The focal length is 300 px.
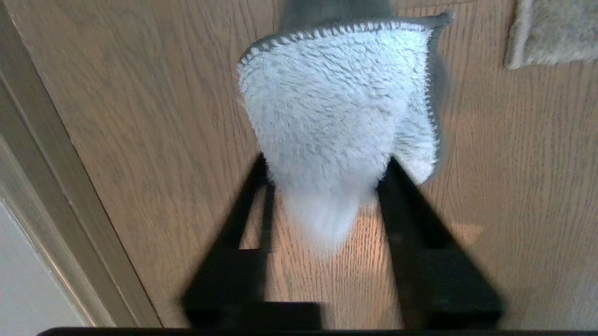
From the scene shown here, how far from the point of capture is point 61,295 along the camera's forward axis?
0.291 metres

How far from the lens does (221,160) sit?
300 millimetres

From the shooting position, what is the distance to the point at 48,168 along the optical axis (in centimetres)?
26.8

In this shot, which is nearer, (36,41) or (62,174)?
(36,41)

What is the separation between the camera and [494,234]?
34.0 centimetres

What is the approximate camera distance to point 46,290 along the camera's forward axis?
275 mm

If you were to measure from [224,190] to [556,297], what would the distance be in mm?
436

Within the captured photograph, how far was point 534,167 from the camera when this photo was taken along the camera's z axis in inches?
11.70

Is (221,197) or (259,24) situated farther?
(221,197)

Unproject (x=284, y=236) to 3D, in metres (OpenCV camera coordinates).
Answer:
(-0.016, 0.073, 0.350)

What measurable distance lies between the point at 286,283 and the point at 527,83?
1.082 feet

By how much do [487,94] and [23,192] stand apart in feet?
1.304

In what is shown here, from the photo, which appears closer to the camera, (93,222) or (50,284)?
(50,284)

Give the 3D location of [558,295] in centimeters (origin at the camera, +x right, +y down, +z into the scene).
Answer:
(33.1, 15.6, 38.5)

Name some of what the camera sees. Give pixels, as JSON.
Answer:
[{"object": "fluffy pale cloth", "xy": [327, 102]}]

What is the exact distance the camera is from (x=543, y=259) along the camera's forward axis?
1.169ft

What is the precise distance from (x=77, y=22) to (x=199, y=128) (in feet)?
0.397

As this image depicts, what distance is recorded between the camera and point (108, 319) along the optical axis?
0.333 meters
